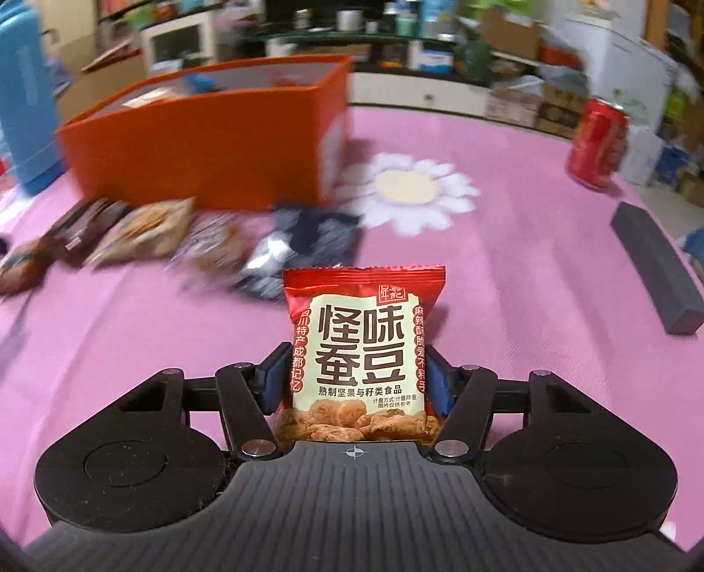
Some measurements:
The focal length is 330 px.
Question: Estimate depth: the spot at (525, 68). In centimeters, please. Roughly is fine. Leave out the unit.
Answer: 124

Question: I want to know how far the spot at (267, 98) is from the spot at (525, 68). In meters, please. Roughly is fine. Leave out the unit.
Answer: 1.66

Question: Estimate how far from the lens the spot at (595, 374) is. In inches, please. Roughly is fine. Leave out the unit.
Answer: 6

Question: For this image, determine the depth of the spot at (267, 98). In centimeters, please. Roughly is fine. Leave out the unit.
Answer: 19

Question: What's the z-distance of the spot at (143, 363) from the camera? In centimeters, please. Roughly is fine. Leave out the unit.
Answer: 16

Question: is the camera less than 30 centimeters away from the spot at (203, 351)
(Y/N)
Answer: Y

